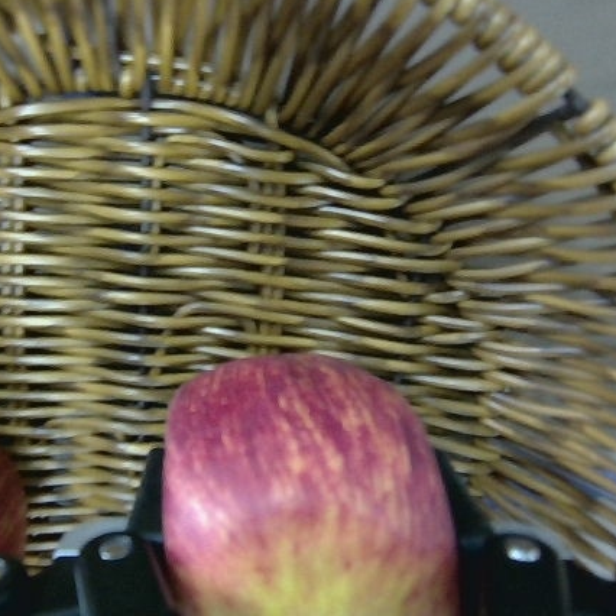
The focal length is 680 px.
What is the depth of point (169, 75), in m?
0.161
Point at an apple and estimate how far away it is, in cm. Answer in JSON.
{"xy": [305, 503], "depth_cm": 10.9}
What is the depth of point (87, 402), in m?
0.186
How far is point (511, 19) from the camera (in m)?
0.125
